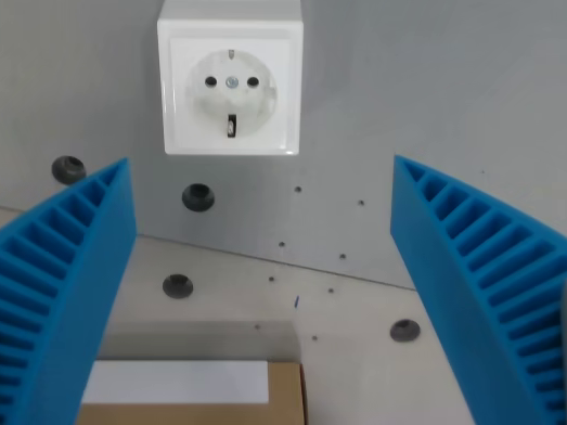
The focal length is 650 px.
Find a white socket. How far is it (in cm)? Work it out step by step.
Location: (229, 50)
Edge pixels: (160, 75), (300, 75)
Size in pixels = 300 - 160 = 140 px
True size ≈ 6.0 cm
Distance = focal length × true size / size in pixels = 650 × 6.0 / 140 = 27.9 cm
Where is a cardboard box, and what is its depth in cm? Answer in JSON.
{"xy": [284, 408], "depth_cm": 37.3}
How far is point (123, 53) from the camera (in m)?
0.33
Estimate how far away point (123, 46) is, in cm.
32.3
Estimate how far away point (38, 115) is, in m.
0.34
